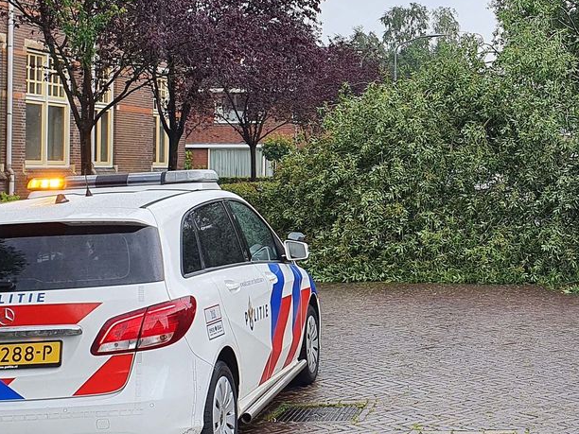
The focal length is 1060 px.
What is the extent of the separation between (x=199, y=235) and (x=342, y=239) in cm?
1035

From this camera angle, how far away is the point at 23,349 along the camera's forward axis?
16.9ft

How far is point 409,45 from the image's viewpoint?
75.4m

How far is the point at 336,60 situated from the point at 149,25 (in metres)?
22.4

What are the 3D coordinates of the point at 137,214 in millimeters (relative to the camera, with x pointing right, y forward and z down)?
(-781, 5522, -15)

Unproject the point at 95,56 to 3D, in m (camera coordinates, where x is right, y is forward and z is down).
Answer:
(-2.94, 16.29, -2.44)

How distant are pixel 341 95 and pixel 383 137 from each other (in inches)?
63.4

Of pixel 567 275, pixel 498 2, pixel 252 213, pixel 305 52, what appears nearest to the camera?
pixel 252 213

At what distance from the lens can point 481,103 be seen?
1643 cm

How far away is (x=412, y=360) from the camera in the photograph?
369 inches

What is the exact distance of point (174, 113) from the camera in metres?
24.6

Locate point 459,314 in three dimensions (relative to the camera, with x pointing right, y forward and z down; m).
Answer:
(2.01, 12.44, 1.16)

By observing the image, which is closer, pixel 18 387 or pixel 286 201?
pixel 18 387

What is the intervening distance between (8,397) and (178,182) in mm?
2702

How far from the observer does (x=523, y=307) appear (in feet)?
42.5

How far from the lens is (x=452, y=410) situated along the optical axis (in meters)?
7.30

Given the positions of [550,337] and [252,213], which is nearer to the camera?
[252,213]

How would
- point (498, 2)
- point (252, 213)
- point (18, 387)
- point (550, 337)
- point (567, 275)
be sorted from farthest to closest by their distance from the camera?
1. point (498, 2)
2. point (567, 275)
3. point (550, 337)
4. point (252, 213)
5. point (18, 387)

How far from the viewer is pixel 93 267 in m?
5.33

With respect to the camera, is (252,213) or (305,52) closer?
(252,213)

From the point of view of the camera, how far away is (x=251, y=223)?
286 inches

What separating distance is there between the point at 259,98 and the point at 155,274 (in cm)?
2415

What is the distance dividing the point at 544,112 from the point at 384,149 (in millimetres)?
2551
